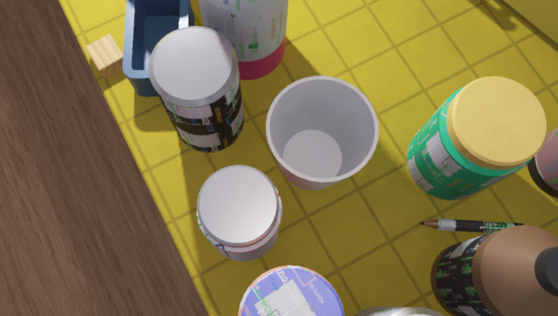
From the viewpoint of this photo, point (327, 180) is 38 cm away.
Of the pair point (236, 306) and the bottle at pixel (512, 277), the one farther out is point (236, 306).
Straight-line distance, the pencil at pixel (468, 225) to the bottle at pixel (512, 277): 13 cm.
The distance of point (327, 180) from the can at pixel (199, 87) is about 12 cm.
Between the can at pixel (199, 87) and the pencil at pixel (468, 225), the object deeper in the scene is the pencil.
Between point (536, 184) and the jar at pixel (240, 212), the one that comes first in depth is the jar at pixel (240, 212).
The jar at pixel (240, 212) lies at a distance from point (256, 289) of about 6 cm.
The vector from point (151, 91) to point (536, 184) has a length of 37 cm.
